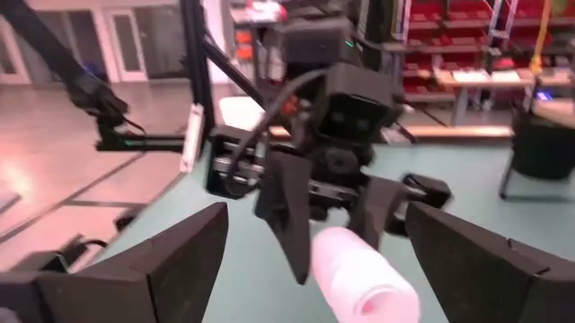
[request] does the tool need to go right to center on the pink bottle
[reply] Yes
